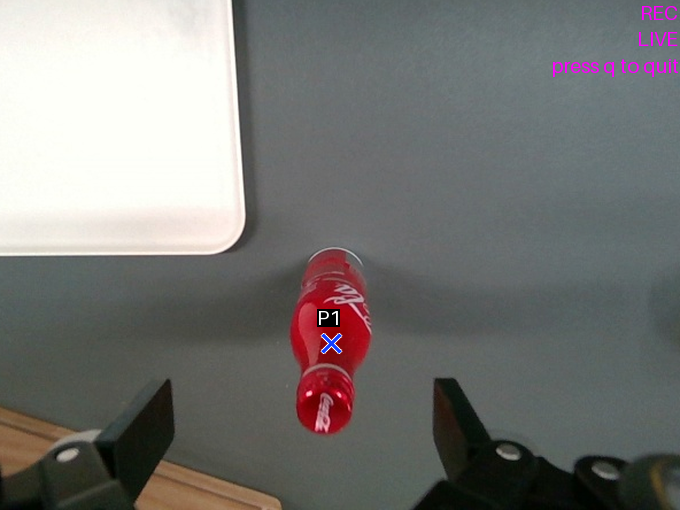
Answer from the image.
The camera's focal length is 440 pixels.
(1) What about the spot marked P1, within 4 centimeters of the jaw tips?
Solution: no
